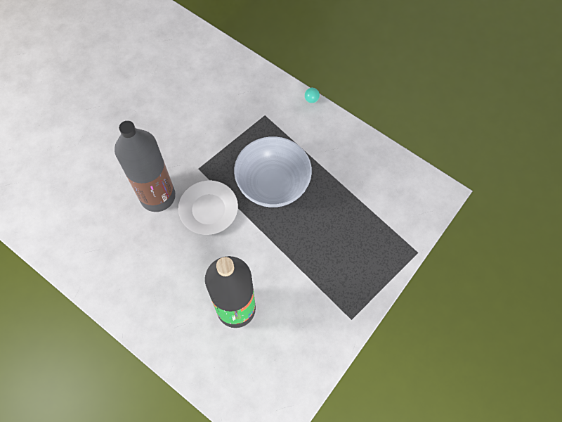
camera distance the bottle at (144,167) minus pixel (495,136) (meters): -1.40
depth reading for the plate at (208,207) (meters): 1.35
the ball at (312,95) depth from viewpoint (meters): 1.45
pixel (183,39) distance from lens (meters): 1.56
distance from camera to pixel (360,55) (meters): 2.73
